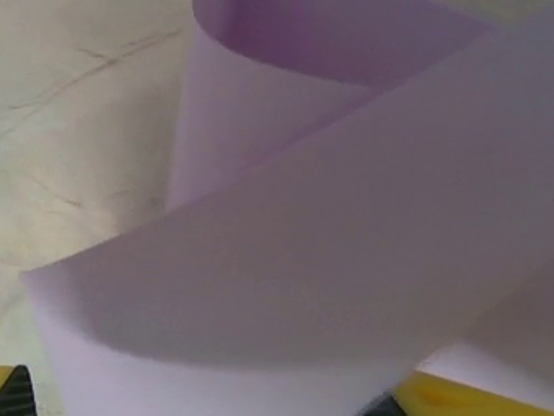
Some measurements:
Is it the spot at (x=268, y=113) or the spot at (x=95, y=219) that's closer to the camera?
spot at (x=268, y=113)

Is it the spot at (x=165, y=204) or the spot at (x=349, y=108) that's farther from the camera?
spot at (x=165, y=204)

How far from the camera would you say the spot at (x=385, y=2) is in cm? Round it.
8

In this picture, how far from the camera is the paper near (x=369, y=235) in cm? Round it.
9

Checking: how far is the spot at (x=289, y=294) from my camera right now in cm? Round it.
9

